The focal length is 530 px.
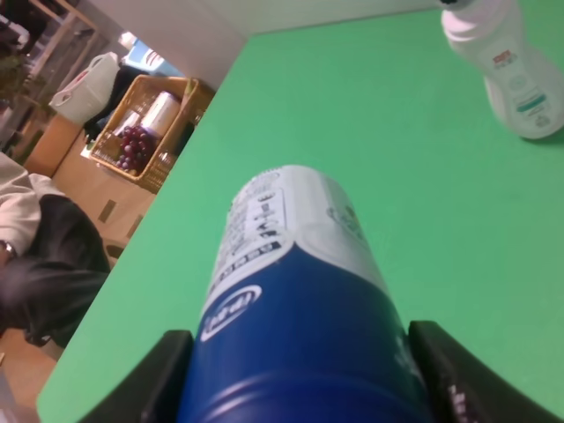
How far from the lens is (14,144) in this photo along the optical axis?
4333 mm

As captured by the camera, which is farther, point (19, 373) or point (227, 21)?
point (19, 373)

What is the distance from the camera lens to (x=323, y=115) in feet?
1.92

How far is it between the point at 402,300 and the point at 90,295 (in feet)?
3.06

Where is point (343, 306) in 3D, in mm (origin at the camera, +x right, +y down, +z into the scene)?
(12, 17, 98)

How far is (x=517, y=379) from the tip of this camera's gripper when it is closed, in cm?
24.5

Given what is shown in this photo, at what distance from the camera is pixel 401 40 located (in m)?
0.56

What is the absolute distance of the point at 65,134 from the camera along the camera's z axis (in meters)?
4.24

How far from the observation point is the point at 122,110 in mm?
1558

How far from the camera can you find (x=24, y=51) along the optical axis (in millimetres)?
4290

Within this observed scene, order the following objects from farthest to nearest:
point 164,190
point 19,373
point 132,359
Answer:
point 19,373 > point 164,190 > point 132,359

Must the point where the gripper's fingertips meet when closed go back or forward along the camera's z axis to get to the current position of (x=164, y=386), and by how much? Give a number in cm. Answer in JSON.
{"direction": "back", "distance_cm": 2.8}

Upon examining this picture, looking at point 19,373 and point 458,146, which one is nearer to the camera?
point 458,146

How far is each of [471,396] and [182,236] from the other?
592mm

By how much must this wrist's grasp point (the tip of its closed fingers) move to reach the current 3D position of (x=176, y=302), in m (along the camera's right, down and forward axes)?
(-0.120, 0.067, 0.475)

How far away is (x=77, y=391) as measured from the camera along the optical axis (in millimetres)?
641

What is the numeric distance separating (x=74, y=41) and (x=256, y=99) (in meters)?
4.28

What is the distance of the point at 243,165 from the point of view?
0.64 meters

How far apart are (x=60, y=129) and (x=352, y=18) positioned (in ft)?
13.18

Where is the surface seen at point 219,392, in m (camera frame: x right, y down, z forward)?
(-0.009, 0.028, 0.084)

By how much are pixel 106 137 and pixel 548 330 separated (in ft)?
4.78

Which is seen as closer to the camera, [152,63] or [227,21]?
[227,21]

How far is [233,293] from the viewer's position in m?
0.11

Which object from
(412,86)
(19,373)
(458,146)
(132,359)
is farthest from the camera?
(19,373)

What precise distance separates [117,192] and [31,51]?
2139 millimetres

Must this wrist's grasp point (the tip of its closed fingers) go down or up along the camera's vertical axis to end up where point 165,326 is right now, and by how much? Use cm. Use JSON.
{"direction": "down", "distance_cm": 9.1}

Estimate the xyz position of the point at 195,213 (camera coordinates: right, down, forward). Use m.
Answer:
(-0.106, -0.003, 0.664)
